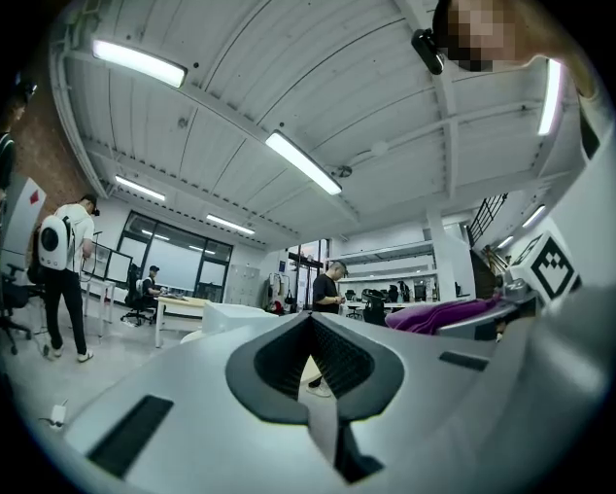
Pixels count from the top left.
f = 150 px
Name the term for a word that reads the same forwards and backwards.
Palindrome

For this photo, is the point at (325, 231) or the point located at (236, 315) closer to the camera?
The point located at (236, 315).

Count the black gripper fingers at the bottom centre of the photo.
Two fingers

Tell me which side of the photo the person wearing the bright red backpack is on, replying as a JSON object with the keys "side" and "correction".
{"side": "left", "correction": "The backpack is white, not bright red."}

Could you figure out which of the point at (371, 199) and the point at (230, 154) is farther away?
The point at (371, 199).

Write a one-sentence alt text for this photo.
A fisheye view from a gripper shows people in a bright workshop-like office with a white ceiling and long lights.

